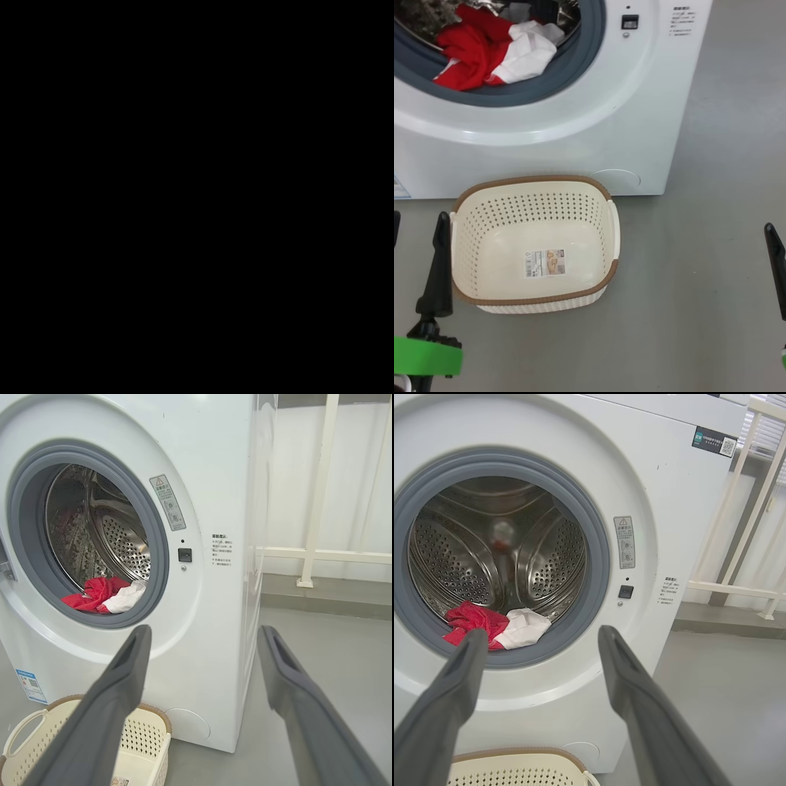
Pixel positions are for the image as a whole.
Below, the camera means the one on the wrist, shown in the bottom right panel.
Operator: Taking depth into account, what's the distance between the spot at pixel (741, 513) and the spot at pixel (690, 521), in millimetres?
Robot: 1287 millimetres.
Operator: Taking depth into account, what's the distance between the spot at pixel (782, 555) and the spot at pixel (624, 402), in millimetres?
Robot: 1658 millimetres.
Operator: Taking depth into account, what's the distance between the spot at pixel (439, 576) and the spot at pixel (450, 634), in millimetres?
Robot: 345 millimetres.
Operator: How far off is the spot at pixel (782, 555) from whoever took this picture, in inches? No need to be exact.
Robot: 65 inches.
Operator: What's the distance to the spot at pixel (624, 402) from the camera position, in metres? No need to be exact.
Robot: 0.33 metres.
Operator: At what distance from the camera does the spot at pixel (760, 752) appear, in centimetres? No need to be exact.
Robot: 82 centimetres.
